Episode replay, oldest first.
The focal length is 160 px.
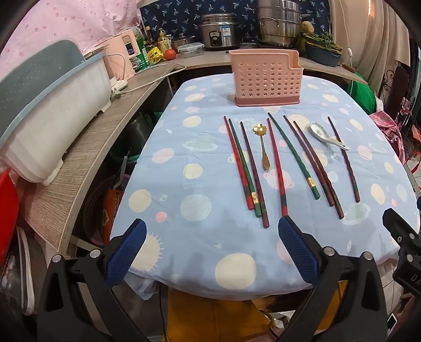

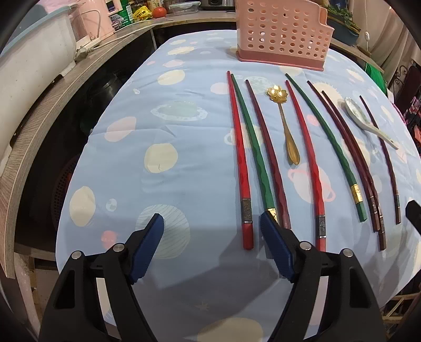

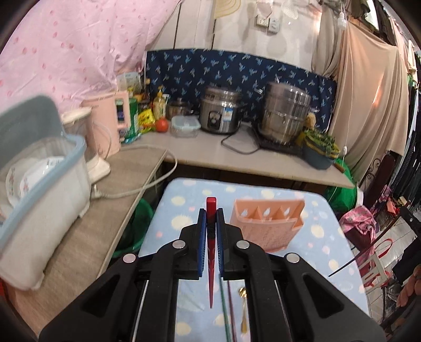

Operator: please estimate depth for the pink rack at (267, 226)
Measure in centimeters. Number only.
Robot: 31.4
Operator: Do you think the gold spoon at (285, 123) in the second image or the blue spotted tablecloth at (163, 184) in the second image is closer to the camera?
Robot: blue spotted tablecloth
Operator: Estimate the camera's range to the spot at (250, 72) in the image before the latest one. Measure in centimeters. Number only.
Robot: 21.9
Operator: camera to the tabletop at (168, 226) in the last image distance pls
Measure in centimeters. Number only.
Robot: 43.2
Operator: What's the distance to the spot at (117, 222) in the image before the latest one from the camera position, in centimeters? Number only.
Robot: 12.6
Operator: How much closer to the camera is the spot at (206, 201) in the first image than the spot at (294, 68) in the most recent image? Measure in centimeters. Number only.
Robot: 62.6
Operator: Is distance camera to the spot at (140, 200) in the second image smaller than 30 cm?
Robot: yes
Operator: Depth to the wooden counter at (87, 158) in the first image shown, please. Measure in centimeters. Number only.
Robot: 26.2
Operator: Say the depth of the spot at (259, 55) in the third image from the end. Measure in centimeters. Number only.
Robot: 28.6
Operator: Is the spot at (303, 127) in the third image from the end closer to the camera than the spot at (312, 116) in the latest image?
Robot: yes
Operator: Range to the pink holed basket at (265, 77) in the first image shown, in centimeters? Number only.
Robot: 33.0
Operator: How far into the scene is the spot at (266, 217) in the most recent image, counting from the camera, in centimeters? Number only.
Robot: 39.0
